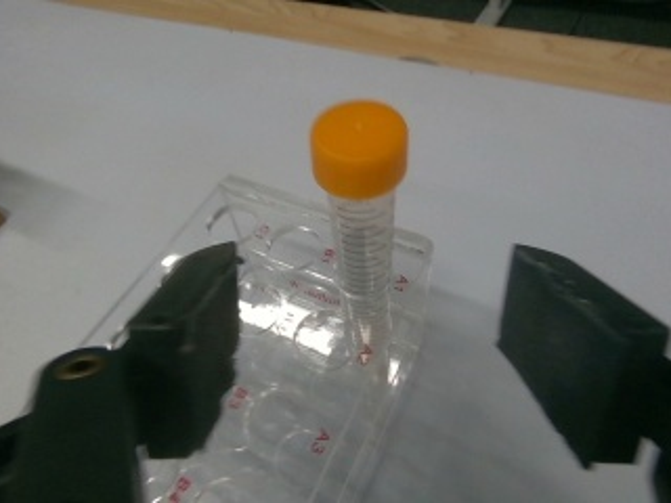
I need to know which is nearer the camera, the surface at 55,340 or the surface at 145,160.
The surface at 55,340.

If you stretched a string from the surface at 55,340 straight to the surface at 449,470, how long would it be?
Approx. 7.2 inches.

Give an estimate of the distance between the surface at 550,237 and the surface at 401,189.
Approx. 3.1 inches.

In this image, is the surface at 550,237 over 10 inches away from the camera? (yes/no)
No.

Which of the surface at 42,164 and the surface at 449,470 is at the front, depth-wise?
The surface at 449,470.

From the viewpoint of this shot, is the surface at 579,177 under 17 inches away? (yes/no)
Yes.

If you stretched a string from the surface at 579,177 straight to the surface at 42,164, how long would it be?
Approx. 12.8 inches.

